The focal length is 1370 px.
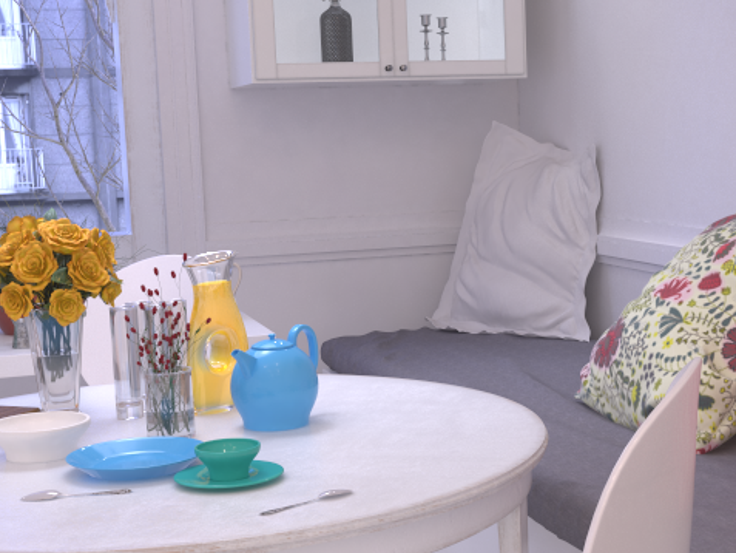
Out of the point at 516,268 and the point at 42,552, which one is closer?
the point at 42,552

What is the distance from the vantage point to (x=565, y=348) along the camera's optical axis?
3734 millimetres

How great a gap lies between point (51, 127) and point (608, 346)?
515 centimetres

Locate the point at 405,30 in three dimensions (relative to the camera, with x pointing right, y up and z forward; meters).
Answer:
(0.11, 0.71, 3.95)

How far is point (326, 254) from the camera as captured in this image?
14.2 ft

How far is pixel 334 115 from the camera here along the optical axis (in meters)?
4.32

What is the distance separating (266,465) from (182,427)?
272mm

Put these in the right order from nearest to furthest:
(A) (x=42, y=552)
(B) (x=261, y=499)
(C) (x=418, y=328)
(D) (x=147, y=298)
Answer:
1. (A) (x=42, y=552)
2. (B) (x=261, y=499)
3. (D) (x=147, y=298)
4. (C) (x=418, y=328)

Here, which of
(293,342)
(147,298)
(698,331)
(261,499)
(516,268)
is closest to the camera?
(261,499)

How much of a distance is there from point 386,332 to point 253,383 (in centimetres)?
206

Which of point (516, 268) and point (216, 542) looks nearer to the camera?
point (216, 542)

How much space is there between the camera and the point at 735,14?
312cm

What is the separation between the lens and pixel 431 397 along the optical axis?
7.75ft

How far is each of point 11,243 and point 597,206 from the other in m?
2.07

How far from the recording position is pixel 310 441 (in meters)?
2.07

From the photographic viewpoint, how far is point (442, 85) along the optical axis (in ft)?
14.4

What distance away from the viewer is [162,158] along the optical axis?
421 cm

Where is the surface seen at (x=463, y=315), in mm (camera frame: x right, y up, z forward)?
(293, -120, 4172)

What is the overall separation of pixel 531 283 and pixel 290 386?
1.97m

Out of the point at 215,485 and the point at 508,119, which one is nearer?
the point at 215,485

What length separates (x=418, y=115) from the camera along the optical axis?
4.39 meters

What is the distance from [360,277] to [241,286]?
381 mm

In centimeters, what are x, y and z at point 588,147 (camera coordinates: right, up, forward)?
(64, 38, 396)
